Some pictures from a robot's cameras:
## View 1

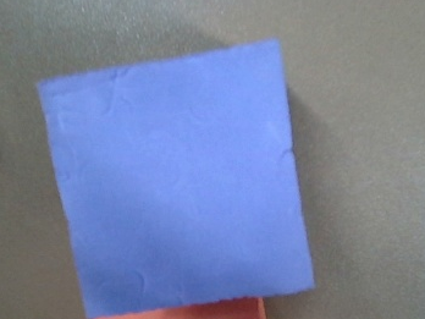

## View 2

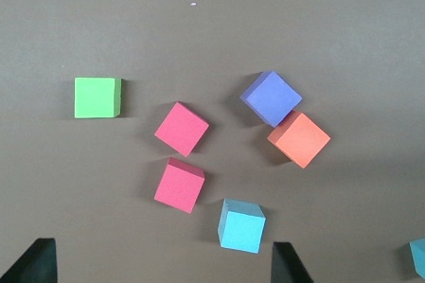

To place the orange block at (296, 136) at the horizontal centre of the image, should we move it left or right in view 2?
left

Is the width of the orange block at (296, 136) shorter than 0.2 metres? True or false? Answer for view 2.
true

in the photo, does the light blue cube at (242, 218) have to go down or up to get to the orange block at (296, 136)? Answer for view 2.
up

